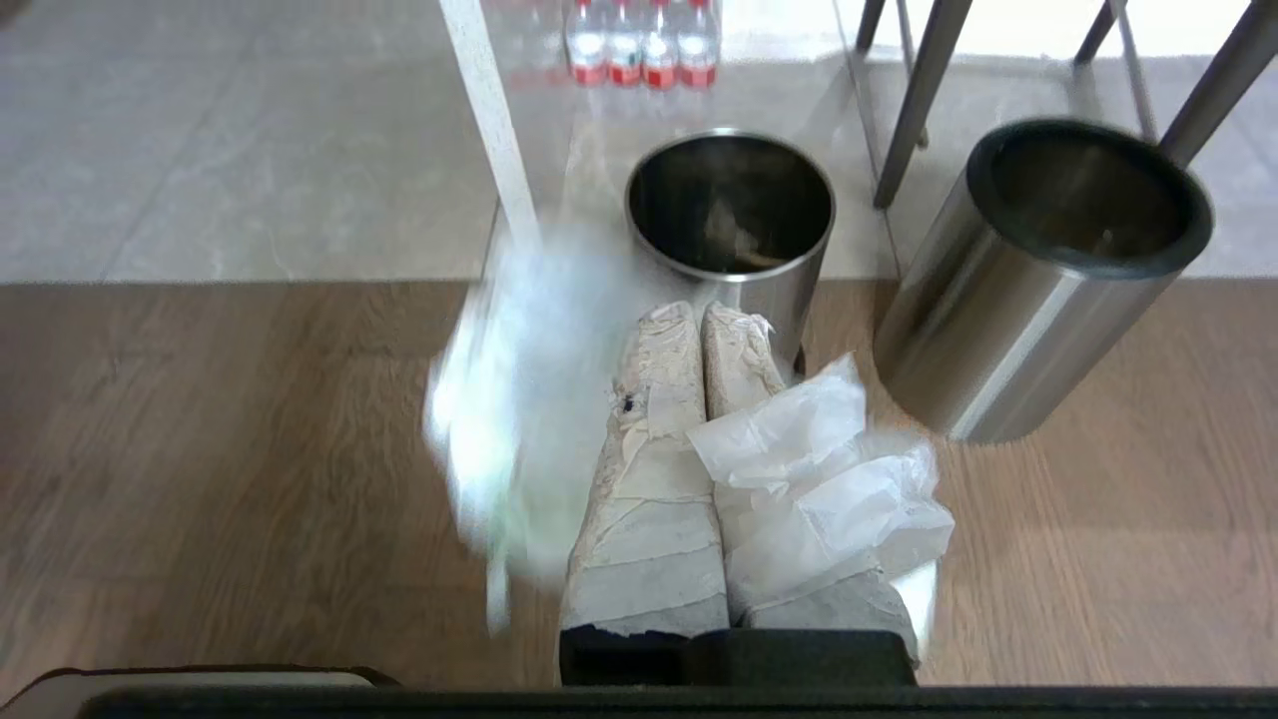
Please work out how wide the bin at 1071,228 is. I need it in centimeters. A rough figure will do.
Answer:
roughly 22 centimeters
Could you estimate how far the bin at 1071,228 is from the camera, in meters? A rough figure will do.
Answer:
Its depth is about 0.67 meters.
